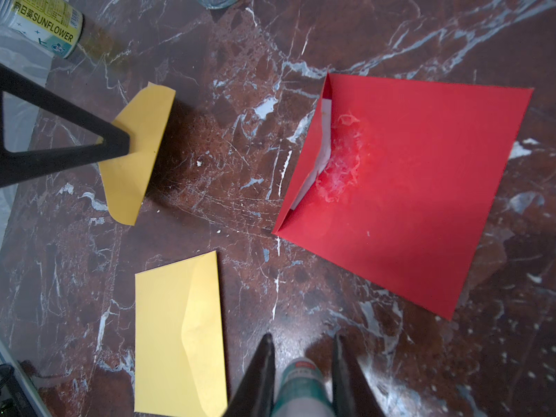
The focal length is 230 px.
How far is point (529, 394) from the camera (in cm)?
9.8
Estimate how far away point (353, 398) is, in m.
0.06
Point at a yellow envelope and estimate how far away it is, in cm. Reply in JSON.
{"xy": [181, 372], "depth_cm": 18.4}
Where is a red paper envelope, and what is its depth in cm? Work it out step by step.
Position in the image: (391, 210)
Edges: (306, 138), (491, 204)
Size in the image = √((491 - 306)² + (204 - 138)²) = 196 px
True size ≈ 10.8 cm
Depth = focal length × true size / size in the image = 230 × 10.8 / 196 = 12.7 cm
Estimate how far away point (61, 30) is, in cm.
38.3
